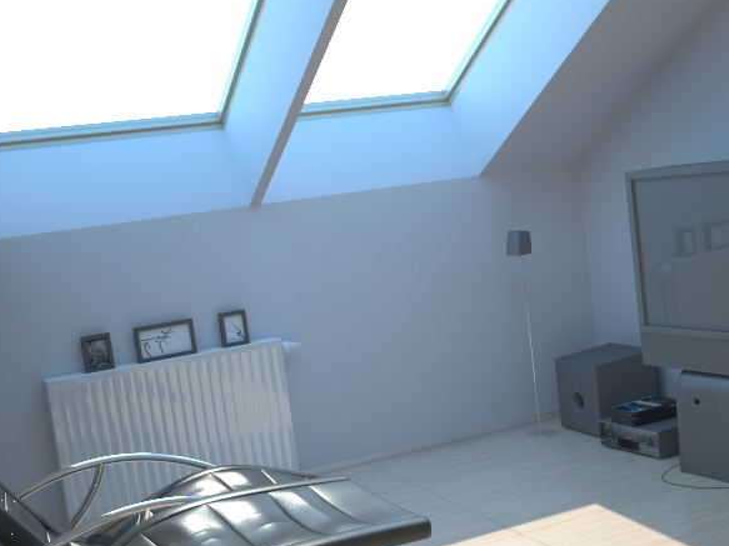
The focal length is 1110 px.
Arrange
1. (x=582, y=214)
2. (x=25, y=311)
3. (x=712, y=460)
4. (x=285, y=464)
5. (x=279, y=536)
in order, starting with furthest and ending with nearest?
(x=582, y=214)
(x=285, y=464)
(x=25, y=311)
(x=712, y=460)
(x=279, y=536)

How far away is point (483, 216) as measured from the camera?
6408mm

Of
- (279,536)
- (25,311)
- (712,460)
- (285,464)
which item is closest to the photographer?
(279,536)

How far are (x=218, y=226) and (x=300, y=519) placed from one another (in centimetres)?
296

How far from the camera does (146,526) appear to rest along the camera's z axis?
3143 mm

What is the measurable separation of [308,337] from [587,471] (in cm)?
164

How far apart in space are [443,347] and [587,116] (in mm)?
1521

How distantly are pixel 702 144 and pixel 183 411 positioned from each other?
2.97m

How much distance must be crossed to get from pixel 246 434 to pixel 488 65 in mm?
2389

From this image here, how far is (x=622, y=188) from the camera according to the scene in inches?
248

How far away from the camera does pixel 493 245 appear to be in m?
6.44

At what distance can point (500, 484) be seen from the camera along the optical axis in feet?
17.8

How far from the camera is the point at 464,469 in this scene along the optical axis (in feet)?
19.0

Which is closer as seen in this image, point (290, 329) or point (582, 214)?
point (290, 329)

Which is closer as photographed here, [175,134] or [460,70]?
[175,134]

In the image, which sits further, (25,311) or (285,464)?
(285,464)

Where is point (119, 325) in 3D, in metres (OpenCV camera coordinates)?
(-1.23, 0.27, 5.60)

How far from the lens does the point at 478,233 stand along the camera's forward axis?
6.40 m

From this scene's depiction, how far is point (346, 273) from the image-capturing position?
6081mm

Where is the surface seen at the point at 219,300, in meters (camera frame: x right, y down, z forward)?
(-0.76, 0.14, 5.80)

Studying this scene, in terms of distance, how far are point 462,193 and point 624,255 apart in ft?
3.30

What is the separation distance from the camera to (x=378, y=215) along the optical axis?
6143mm

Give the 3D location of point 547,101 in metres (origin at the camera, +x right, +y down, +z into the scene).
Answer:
(0.95, -0.89, 5.80)
